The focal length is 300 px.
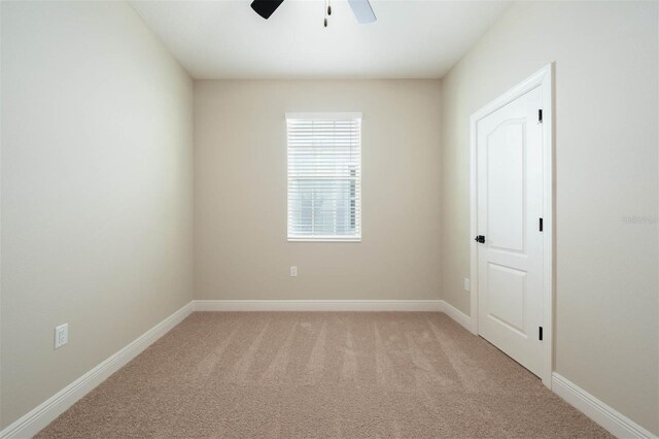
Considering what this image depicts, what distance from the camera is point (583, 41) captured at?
175 cm

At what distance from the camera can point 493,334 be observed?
2.67 metres

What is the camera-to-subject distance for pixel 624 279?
5.03ft

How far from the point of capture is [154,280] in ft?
9.25

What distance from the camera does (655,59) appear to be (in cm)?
140

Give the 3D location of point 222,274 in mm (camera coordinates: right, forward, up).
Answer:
(-1313, 3695, -679)

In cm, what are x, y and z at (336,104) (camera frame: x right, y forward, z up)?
(8, 366, 140)

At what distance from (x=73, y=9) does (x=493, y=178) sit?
10.8 ft

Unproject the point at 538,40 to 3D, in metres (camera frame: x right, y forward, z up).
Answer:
(1.46, 2.10, 1.25)

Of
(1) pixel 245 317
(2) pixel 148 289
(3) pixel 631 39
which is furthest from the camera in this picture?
(1) pixel 245 317

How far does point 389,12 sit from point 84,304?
313 cm

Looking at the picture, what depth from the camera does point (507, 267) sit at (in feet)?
8.20

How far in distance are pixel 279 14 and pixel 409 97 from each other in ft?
5.99

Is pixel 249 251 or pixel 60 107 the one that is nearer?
pixel 60 107

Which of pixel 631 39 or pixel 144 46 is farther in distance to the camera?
pixel 144 46

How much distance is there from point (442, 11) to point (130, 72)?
2603 millimetres

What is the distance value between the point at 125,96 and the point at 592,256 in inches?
133

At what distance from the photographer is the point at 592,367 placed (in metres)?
1.70

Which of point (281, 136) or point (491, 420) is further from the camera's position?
point (281, 136)

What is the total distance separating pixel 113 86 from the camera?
2.23m

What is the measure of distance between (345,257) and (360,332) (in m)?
0.97

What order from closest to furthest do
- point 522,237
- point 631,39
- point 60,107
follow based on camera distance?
point 631,39 → point 60,107 → point 522,237

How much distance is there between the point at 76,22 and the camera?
1.89m
